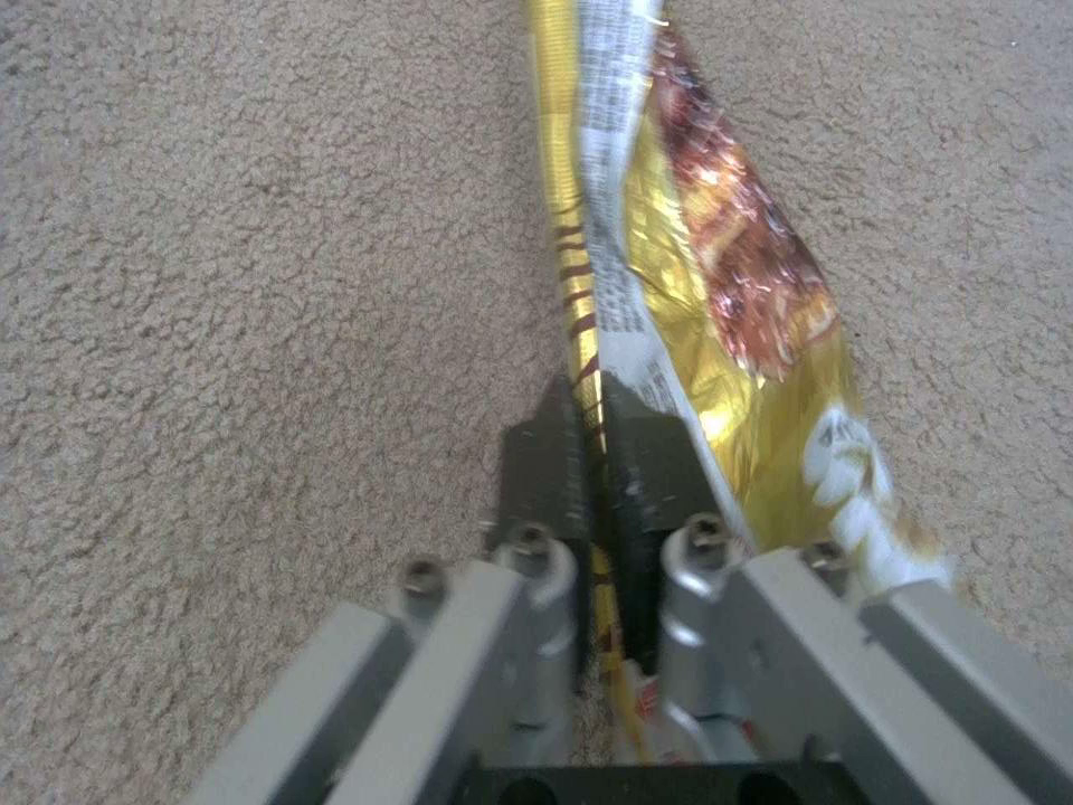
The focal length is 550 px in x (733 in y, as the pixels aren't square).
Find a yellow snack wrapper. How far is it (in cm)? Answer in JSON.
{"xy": [699, 300], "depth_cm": 13.9}
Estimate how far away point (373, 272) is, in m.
0.148
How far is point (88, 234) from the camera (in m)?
0.141
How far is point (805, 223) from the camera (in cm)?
16.6
